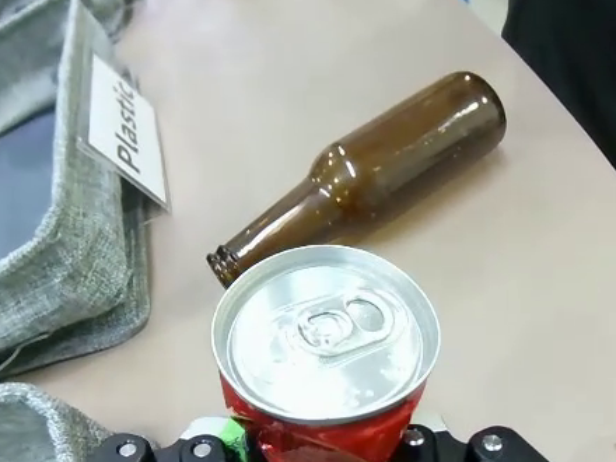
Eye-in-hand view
(1) Is it more than 52 cm from the camera to pixel (x=433, y=198)? Return a boolean.
Solution: False
(2) Is it more than 4.3 cm from the camera to pixel (x=220, y=441)? Return a boolean.
Solution: True
(3) Is it more than 20 cm from the camera to pixel (x=188, y=256)? Return a boolean.
Solution: True
(4) Is it more than 15 cm from the camera to pixel (x=161, y=345)? Return a boolean.
Solution: True
(5) Is it more than 97 cm from the camera to pixel (x=18, y=151)? Return a boolean.
Solution: False
